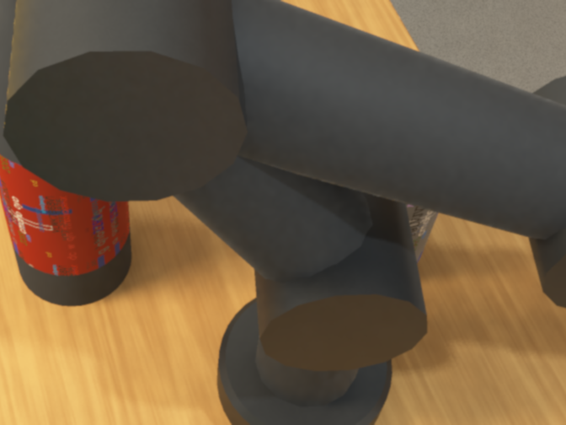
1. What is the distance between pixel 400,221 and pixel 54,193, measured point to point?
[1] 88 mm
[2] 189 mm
[2]
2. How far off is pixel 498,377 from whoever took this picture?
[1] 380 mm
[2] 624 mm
[2]
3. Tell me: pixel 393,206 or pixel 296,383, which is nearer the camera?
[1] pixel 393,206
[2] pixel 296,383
[1]
